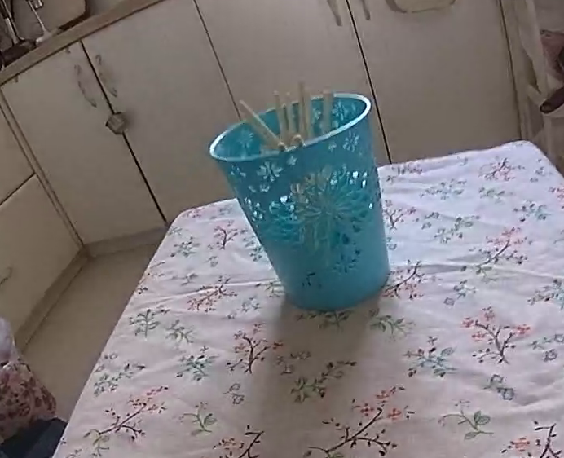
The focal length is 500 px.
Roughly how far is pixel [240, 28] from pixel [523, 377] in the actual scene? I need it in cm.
116.2 centimeters
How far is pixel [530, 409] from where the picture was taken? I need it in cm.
27.8 centimeters
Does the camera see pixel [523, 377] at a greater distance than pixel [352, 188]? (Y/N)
N
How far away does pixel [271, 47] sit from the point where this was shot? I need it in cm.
125.7 centimeters
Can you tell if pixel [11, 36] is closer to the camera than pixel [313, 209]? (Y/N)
N
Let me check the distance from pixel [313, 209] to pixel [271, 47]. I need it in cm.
99.4 centimeters
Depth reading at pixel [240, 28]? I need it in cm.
124.2 centimeters
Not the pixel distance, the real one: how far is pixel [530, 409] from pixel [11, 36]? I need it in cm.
209.5 centimeters
